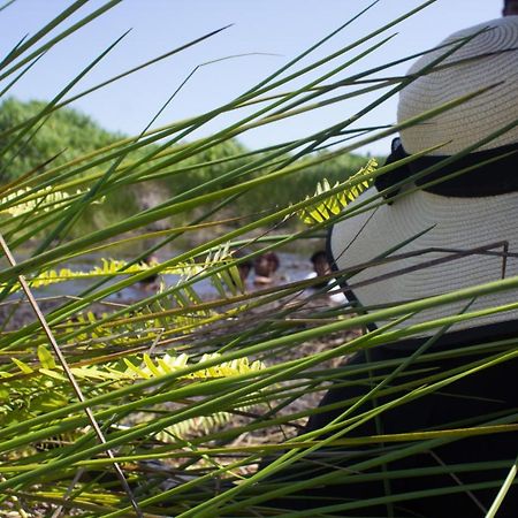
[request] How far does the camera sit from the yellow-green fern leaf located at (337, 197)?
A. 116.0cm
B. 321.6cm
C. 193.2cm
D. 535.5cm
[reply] C
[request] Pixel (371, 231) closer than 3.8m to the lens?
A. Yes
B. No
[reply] A
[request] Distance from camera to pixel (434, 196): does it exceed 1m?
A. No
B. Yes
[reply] B
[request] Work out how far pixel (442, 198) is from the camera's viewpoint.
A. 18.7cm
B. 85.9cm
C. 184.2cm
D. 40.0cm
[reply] C
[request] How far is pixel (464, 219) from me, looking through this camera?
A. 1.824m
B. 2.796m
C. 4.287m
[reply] A
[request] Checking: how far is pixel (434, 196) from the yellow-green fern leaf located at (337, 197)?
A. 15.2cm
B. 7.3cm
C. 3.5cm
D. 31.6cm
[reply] A
